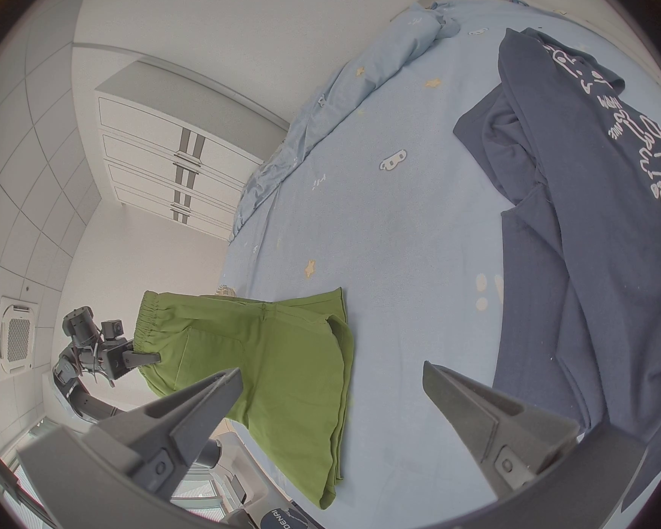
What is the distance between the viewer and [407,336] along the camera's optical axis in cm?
18.6

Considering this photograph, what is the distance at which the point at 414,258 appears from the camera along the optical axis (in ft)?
0.698

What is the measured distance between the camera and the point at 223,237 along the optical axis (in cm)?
244.4

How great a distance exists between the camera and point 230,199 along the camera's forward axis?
174.3 cm

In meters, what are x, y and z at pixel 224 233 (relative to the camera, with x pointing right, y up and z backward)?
(-1.371, 0.412, -2.348)

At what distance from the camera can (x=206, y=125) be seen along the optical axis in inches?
42.11

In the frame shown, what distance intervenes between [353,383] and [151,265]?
3.198 meters

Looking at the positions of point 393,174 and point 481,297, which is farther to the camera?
point 393,174

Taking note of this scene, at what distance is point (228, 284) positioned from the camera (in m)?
0.967

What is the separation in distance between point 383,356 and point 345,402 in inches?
3.03

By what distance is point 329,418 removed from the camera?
0.203 metres

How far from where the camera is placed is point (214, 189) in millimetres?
1605

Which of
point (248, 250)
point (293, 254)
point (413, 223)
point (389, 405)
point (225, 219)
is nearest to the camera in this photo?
point (389, 405)

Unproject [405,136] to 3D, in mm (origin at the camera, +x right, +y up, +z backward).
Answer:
(127, 217, -288)

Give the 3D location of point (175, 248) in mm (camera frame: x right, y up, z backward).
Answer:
(-2182, 242, -2311)

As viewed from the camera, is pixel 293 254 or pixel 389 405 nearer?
pixel 389 405

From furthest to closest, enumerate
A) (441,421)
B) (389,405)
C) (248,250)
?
(248,250) → (389,405) → (441,421)

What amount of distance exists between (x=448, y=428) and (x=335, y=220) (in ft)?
1.129

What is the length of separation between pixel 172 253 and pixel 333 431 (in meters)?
3.094

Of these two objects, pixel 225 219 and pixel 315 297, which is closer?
pixel 315 297

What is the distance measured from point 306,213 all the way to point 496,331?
438mm

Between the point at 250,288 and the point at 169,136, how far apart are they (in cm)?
144.5

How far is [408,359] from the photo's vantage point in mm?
176
